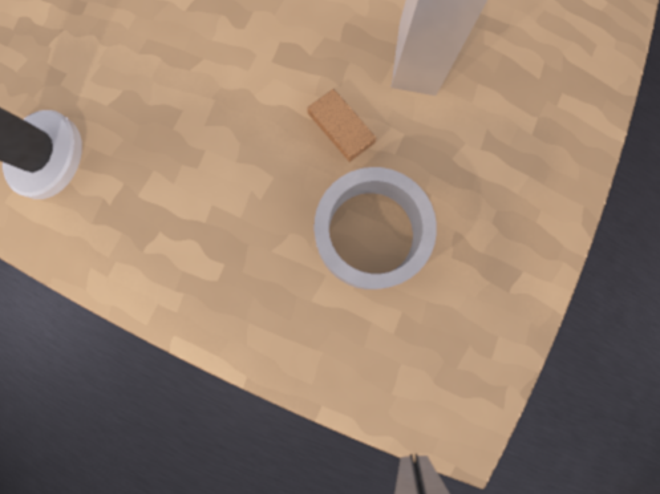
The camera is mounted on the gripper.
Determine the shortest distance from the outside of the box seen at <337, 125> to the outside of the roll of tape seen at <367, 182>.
Around 20 millimeters.
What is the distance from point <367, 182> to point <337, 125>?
Around 69 millimeters.
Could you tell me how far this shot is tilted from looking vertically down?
Around 6 degrees.
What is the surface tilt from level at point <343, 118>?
Around 0 degrees.
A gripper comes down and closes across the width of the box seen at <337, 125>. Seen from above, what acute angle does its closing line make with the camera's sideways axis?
Around 40 degrees.
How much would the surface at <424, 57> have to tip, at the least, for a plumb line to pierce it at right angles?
Around 90 degrees.
